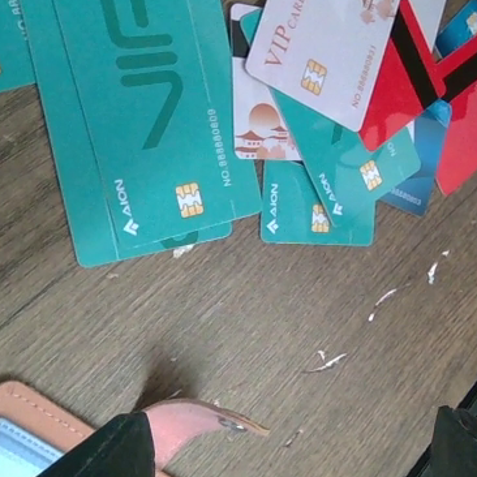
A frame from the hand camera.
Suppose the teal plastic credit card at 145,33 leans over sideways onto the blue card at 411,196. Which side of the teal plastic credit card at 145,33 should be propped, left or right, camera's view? right
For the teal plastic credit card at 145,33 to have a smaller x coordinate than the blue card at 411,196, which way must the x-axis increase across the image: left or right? right
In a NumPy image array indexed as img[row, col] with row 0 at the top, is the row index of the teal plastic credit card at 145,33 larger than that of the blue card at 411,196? no
